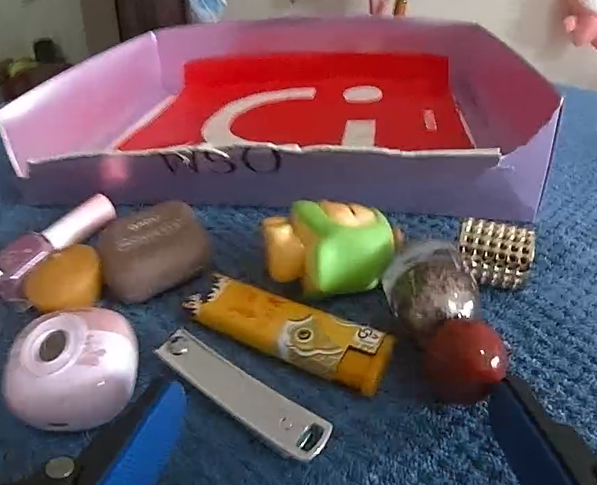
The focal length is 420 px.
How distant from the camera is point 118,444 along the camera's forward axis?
78 millimetres

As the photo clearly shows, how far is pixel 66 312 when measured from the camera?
0.424 ft

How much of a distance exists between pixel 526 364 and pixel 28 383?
16.4 centimetres

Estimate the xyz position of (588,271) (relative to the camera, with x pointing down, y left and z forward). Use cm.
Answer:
(1.2, -12.9, 15.6)

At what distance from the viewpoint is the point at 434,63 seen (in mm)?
336

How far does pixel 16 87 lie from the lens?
3.378 meters

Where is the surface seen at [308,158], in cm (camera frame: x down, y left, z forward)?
(-3.6, -0.4, 17.9)

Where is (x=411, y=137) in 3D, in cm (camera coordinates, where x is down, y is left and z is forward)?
(-6.9, -7.3, 26.3)

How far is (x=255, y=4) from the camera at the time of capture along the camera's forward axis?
1157 millimetres

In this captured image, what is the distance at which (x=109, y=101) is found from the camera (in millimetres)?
316

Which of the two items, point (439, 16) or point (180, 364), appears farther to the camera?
point (439, 16)

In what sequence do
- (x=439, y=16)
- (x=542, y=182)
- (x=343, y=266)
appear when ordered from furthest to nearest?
(x=439, y=16) > (x=542, y=182) > (x=343, y=266)

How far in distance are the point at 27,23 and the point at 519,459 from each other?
485.1cm

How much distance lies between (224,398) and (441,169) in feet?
0.414

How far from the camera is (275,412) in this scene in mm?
114

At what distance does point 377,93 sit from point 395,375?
267 mm

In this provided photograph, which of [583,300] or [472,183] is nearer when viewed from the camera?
[583,300]

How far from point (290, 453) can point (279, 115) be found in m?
0.260

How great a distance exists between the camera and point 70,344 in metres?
0.117

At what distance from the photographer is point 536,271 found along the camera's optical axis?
160mm

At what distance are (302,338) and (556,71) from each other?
131.8 cm

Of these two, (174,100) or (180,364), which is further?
(174,100)

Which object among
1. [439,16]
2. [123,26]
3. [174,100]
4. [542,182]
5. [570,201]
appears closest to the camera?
[542,182]
